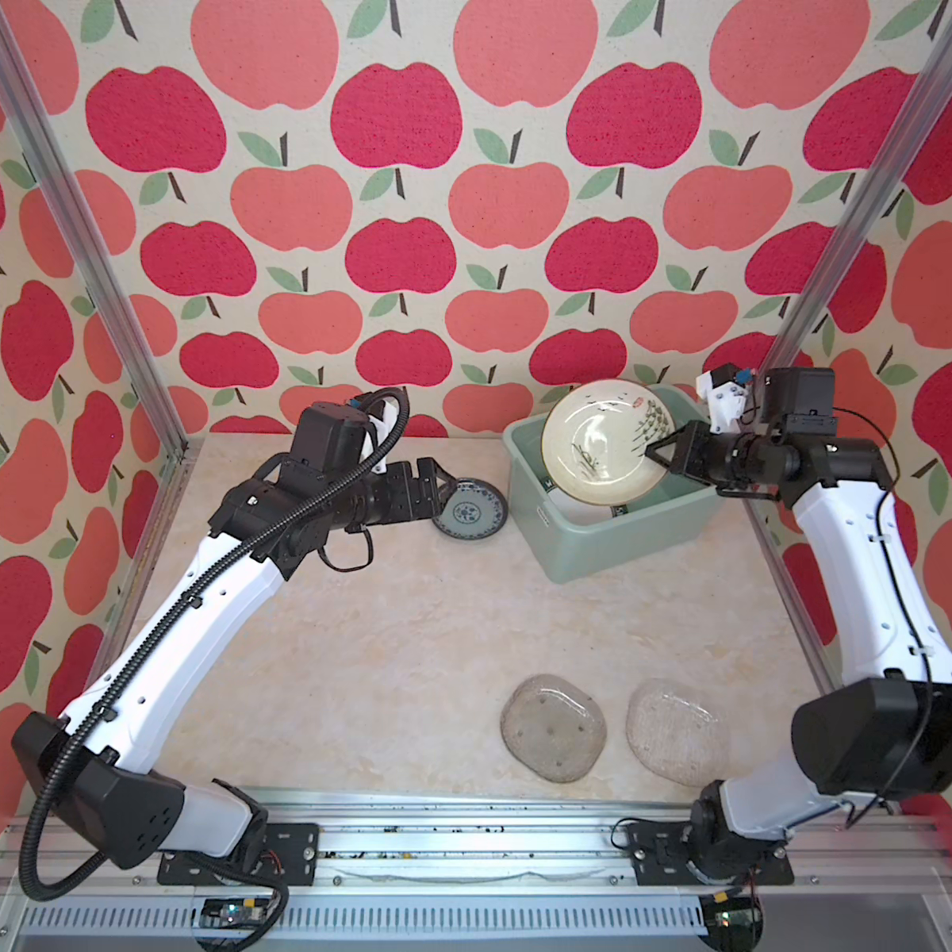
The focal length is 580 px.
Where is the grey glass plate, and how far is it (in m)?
(552, 727), 0.867 m
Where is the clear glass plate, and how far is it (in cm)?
(677, 731), 85.7 cm
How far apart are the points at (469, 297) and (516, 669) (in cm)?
63.7
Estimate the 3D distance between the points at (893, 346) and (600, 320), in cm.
43.6
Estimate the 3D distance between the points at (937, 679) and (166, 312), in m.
1.132
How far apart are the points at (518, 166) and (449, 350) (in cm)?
33.5
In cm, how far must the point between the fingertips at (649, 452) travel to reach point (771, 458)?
22.0
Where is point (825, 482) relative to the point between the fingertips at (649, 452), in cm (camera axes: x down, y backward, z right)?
4.8, 26.9, 5.3
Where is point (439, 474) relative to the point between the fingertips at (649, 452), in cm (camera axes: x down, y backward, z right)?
3.5, 13.4, -28.9
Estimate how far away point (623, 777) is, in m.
0.820
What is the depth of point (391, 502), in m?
0.630
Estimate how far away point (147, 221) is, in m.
0.918
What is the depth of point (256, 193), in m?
0.892
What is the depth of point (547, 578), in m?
1.024
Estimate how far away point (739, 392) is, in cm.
70.5
